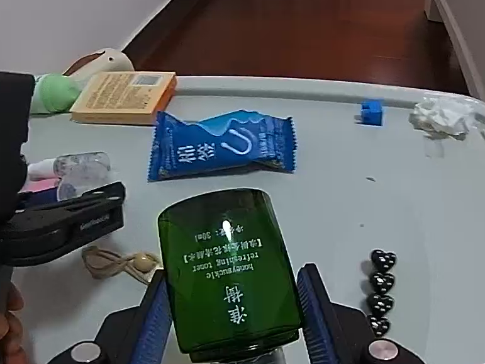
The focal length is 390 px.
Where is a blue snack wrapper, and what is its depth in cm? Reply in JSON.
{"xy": [234, 138], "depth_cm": 30.3}
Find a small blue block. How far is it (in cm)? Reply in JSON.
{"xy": [370, 116], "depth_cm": 32.2}
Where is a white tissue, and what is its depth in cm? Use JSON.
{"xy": [437, 116], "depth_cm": 30.1}
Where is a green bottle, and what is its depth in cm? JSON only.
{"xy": [234, 303], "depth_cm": 10.4}
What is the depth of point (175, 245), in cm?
11.5
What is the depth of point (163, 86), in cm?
37.8
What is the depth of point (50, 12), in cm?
78.3
